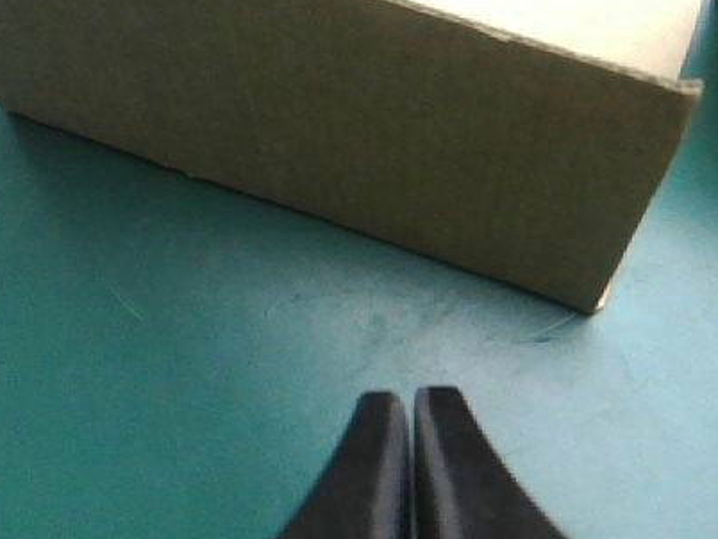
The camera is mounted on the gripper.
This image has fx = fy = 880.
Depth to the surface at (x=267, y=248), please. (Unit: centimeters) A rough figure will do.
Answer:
24 cm
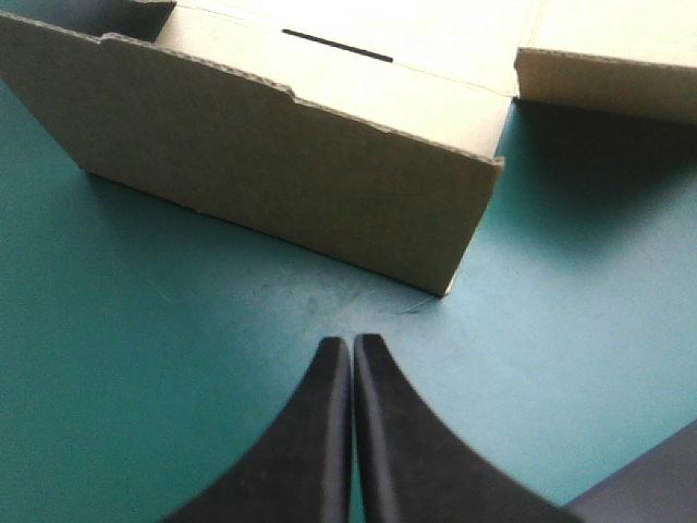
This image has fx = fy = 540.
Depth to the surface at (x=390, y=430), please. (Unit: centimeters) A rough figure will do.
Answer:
8 cm
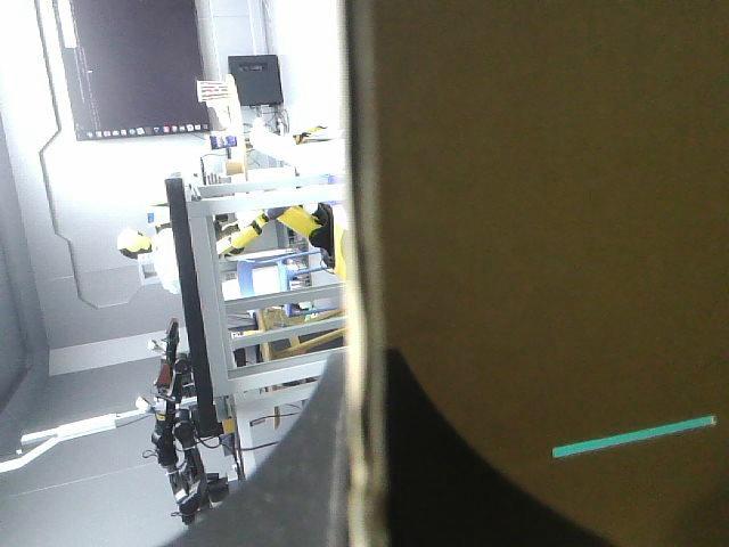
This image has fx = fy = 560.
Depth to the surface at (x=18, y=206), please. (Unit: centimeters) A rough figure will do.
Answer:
516 cm
